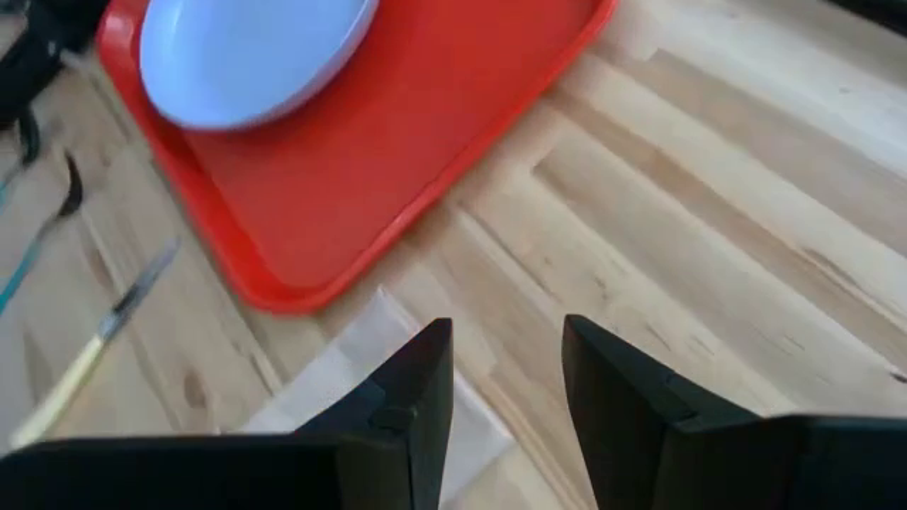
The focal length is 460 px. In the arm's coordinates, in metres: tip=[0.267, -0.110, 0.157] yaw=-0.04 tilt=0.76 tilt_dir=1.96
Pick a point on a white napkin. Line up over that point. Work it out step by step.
White napkin: at (383, 327)
Spot straight below the gripper: (590, 376)
Offset right in the image ≈ -0.129 m
Offset up in the image ≈ 0.033 m
Image right, in the arm's axes = (cos(yaw), sin(yaw)) = (cos(-0.04), sin(-0.04)) = (0.999, -0.040)
Image up, in the arm's axes = (-sin(yaw), cos(yaw)) = (0.040, 0.999)
Move = offset right × image right + offset up × image up = -0.129 × (0.999, -0.040) + 0.033 × (0.040, 0.999) = (-0.128, 0.038) m
Goal = tip + move = (0.267, -0.110) + (-0.128, 0.038) = (0.139, -0.072) m
Length of the move = √((-0.128)² + 0.038²) = 0.134 m
Lined up before the move (within 0.02 m)? 0.134 ≥ 0.02, so no
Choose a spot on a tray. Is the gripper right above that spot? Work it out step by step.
Tray: at (306, 189)
Spot straight below the gripper: (590, 376)
Offset right in the image ≈ -0.200 m
Offset up in the image ≈ 0.143 m
Image right, in the arm's axes = (cos(yaw), sin(yaw)) = (cos(-0.04), sin(-0.04)) = (0.999, -0.040)
Image up, in the arm's axes = (-sin(yaw), cos(yaw)) = (0.040, 0.999)
Move = offset right × image right + offset up × image up = -0.200 × (0.999, -0.040) + 0.143 × (0.040, 0.999) = (-0.194, 0.151) m
Goal = tip + move = (0.267, -0.110) + (-0.194, 0.151) = (0.073, 0.041) m
Length of the move = √((-0.194)² + 0.151²) = 0.246 m
Lined up (within 0.02 m)? 0.246 ≥ 0.02, so no
